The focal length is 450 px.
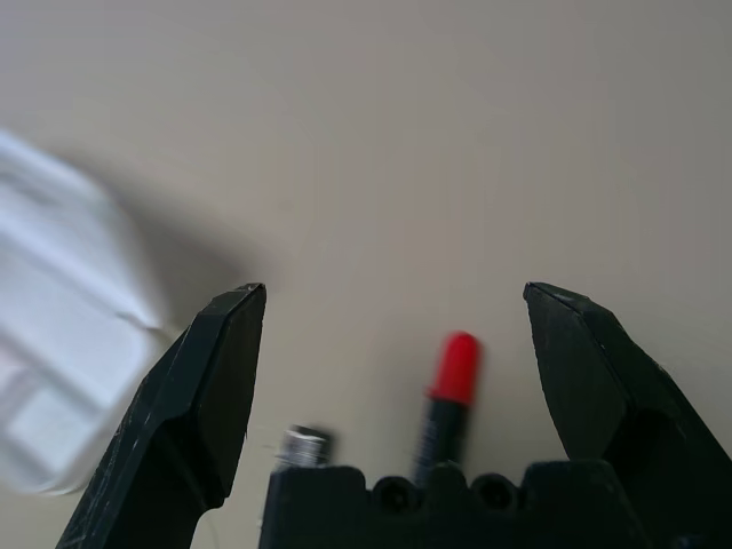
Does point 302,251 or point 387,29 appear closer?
point 302,251

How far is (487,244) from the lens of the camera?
23.6cm

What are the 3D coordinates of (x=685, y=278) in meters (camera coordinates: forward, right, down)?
(0.211, 0.155, 0.002)

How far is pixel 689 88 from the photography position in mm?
259

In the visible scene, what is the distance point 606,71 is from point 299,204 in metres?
0.205

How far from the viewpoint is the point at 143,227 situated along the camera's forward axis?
0.912 feet

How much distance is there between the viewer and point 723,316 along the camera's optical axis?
20.1 centimetres

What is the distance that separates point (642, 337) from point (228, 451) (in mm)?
192

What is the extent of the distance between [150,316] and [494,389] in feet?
0.564

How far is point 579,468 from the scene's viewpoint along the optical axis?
6.2 cm

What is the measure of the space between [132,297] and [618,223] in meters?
0.254

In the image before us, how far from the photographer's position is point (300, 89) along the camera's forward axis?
0.308 meters

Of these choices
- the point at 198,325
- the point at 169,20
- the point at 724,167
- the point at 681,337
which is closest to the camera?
the point at 198,325

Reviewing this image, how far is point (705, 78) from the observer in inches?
10.24

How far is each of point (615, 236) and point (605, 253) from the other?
0.038 feet

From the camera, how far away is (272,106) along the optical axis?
30.5cm

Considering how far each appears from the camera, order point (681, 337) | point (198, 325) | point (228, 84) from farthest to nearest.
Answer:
point (228, 84) > point (681, 337) > point (198, 325)

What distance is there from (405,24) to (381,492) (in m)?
0.334

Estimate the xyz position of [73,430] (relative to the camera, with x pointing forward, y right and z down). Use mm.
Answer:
(223, -142, 79)

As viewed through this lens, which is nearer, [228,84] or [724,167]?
[724,167]

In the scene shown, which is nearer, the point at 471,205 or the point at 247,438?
the point at 247,438

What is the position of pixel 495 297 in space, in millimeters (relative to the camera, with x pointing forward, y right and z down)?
(222, 67, 12)

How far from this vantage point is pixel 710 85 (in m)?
0.258
